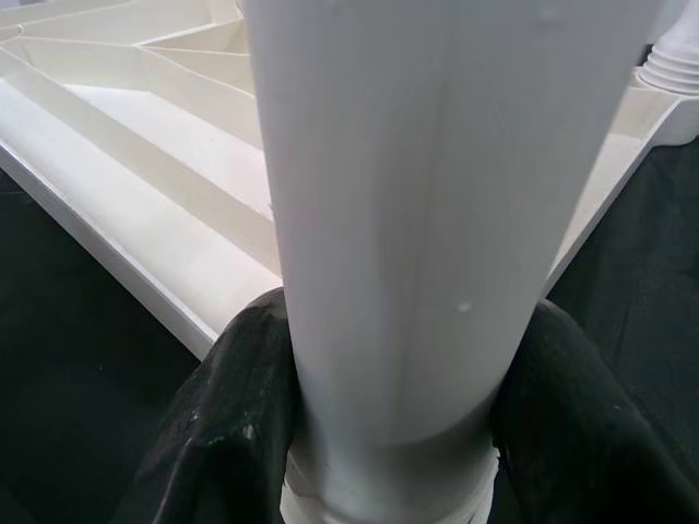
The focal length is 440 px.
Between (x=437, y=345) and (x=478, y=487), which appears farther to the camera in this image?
(x=478, y=487)

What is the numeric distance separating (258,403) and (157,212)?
0.195 meters

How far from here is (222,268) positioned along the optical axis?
0.652ft

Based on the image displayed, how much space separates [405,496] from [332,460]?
0.014 m

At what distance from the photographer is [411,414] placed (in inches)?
2.40

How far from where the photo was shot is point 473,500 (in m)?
0.082

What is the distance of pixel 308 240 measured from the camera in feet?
0.176

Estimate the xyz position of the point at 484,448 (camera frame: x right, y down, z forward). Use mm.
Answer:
(23, 32, 74)

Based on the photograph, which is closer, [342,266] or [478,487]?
[342,266]

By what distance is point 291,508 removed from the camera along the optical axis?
84 millimetres

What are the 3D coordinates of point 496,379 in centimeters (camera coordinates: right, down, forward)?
(2.1, 1.8, 6.4)

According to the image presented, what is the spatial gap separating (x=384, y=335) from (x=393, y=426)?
0.017 meters

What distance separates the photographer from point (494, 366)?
0.061 m

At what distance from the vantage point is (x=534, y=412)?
60 millimetres

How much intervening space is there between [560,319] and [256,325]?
0.148 ft

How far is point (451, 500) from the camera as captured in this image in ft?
0.250

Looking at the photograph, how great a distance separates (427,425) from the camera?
0.206 feet

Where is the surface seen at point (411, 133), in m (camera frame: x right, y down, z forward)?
(0.007, -0.014, 0.052)

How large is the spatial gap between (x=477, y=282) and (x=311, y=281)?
0.020m

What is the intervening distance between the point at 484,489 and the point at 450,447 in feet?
0.080
